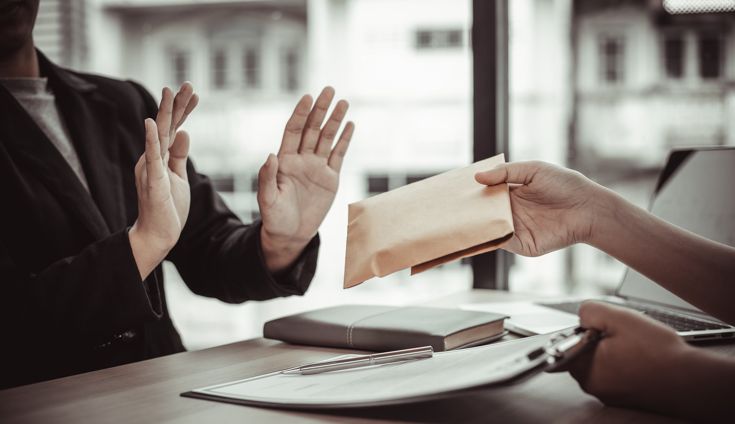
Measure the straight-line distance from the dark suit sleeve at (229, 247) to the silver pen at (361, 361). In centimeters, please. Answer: 31.4 cm.
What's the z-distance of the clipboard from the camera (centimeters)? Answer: 45.9 cm.
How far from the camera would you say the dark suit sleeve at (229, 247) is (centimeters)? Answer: 78.2 cm.
